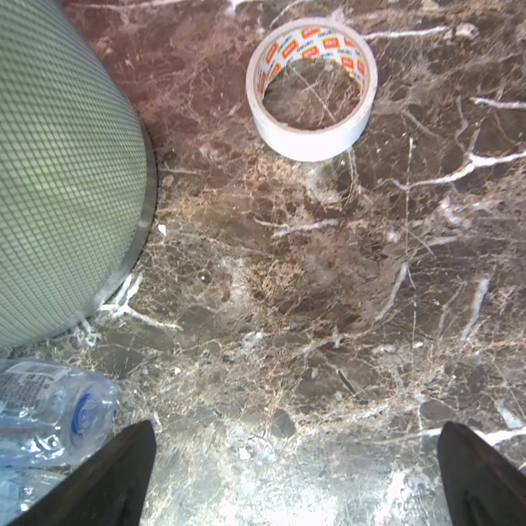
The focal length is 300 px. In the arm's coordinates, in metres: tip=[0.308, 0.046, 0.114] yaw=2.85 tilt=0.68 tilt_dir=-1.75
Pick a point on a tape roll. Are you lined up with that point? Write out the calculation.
Tape roll: at (313, 39)
Where the gripper would land if lowered straight down: (305, 388)
Error right in the picture ≈ 0.011 m
Error up in the picture ≈ 0.235 m
Picture right, in the arm's axes = (cos(yaw), sin(yaw)) = (cos(2.85), sin(2.85)) = (-0.958, 0.287)
Picture up, in the arm's axes = (-sin(yaw), cos(yaw)) = (-0.287, -0.958)
Move = error right × picture right + error up × picture up = 0.011 × (-0.958, 0.287) + 0.235 × (-0.287, -0.958) = (-0.078, -0.222) m
Goal = tip + move = (0.308, 0.046) + (-0.078, -0.222) = (0.230, -0.176) m
Length of the move = √((-0.078)² + (-0.222)²) = 0.235 m
Lined up (within 0.02 m)? 0.235 ≥ 0.02, so no
